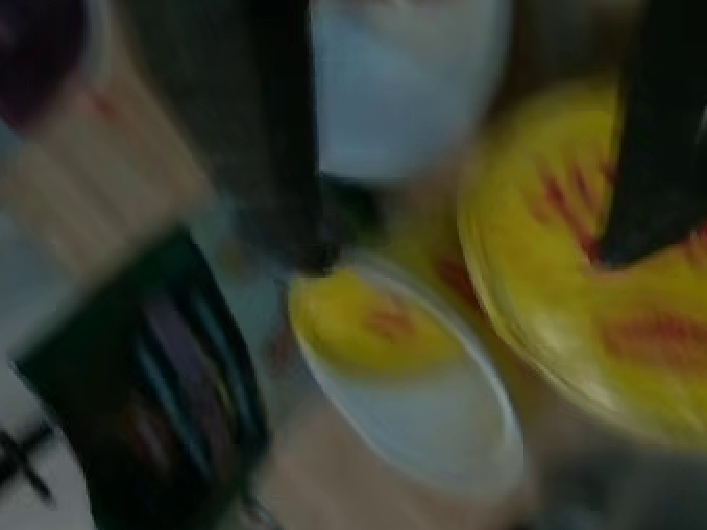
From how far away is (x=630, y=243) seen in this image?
0.103 m

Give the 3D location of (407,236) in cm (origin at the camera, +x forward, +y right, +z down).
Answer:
(26.7, 1.7, -0.9)

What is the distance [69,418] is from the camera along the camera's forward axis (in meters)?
0.298

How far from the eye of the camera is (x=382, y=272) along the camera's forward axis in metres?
0.247

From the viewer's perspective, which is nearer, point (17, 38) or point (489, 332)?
point (489, 332)

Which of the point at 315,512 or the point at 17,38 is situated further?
the point at 315,512

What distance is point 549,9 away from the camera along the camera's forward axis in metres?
0.277

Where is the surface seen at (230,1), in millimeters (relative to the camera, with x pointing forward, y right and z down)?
(69, -10, -21)

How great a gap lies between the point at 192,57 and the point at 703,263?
12.8cm

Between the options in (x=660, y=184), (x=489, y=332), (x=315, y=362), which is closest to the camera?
(x=660, y=184)

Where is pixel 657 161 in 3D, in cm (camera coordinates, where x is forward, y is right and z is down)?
(9.1, 3.3, -1.1)

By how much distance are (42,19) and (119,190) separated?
212 millimetres

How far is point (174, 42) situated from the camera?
7.2 cm

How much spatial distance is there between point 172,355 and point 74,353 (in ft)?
0.156

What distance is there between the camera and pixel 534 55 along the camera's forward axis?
290mm

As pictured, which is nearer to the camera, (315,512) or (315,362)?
(315,362)

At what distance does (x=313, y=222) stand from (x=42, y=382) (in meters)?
0.216

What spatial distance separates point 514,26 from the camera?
288mm

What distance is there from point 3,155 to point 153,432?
0.336m

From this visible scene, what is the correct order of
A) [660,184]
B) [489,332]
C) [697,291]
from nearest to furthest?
[660,184] < [697,291] < [489,332]

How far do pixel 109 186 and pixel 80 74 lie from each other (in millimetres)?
190

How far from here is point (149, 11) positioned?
0.234 feet

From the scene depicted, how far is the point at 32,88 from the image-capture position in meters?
0.352
